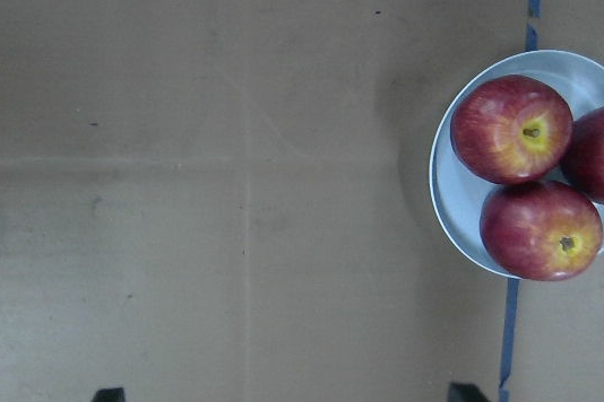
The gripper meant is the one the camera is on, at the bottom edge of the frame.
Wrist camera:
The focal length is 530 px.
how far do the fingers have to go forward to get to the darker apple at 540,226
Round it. 9 in
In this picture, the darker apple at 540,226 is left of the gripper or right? Right
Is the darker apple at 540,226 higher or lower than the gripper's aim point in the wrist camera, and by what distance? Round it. 1 in up
